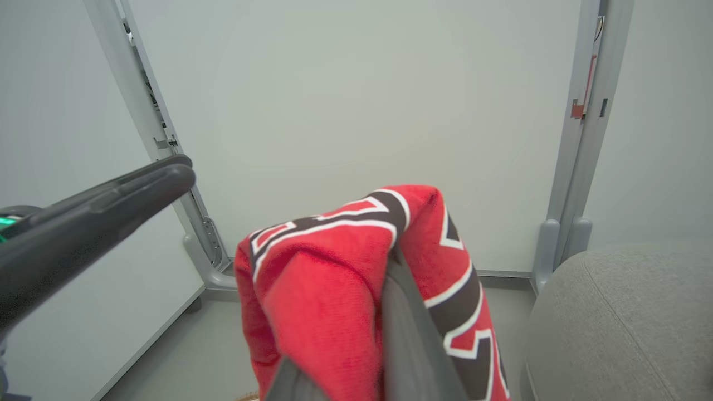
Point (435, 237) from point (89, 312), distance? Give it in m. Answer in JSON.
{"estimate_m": 0.735}
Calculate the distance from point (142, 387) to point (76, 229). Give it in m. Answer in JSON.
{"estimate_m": 0.781}
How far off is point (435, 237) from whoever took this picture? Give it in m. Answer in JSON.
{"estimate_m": 0.105}
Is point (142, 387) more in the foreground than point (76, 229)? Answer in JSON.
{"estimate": false}
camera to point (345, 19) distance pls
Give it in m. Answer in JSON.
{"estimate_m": 0.530}
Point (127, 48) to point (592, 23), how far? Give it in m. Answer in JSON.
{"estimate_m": 0.933}
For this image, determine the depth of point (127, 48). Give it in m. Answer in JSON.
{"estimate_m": 0.587}
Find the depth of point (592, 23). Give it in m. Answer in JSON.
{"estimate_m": 0.456}
